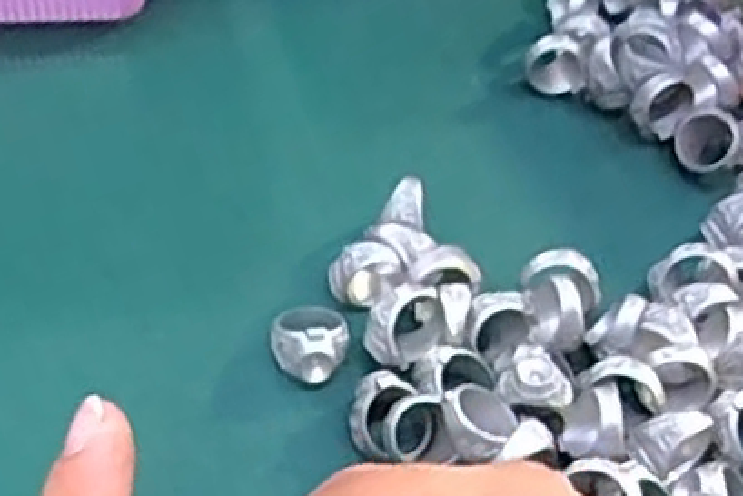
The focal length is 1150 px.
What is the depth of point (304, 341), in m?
0.380
